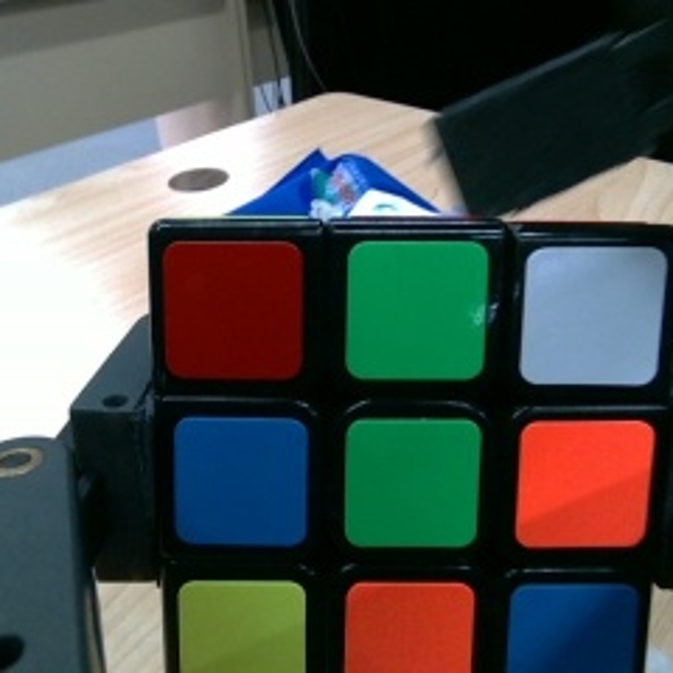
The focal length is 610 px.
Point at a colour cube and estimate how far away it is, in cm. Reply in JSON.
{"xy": [413, 374], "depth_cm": 7.2}
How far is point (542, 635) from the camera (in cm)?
7.5
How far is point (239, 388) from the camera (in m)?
0.07
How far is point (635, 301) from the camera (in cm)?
7.1
